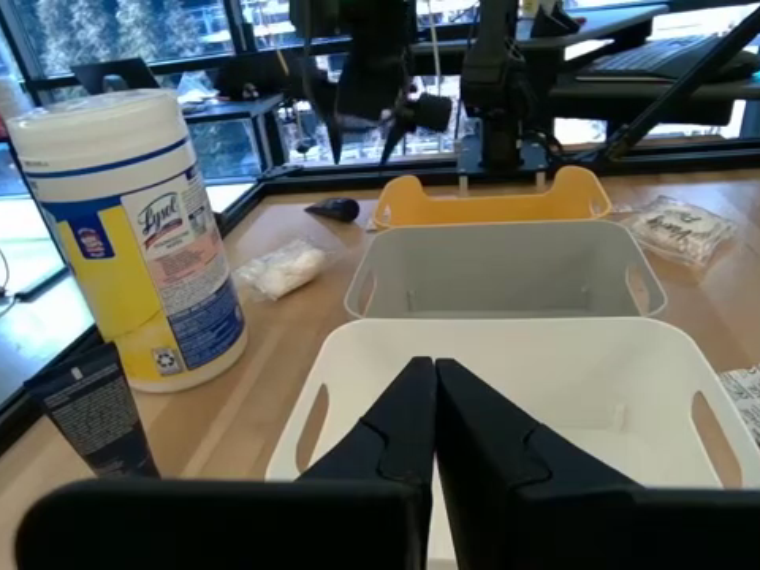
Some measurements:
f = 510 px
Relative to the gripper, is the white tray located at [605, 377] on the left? No
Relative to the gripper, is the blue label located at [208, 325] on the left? Yes
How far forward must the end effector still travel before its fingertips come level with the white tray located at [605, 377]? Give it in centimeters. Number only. 15.9
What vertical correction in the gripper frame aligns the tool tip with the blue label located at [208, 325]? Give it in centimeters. down by 10.4
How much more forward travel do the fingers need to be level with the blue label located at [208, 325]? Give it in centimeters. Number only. 26.4
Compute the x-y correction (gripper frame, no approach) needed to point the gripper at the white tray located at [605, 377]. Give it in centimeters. right by 11.5 / down by 9.0
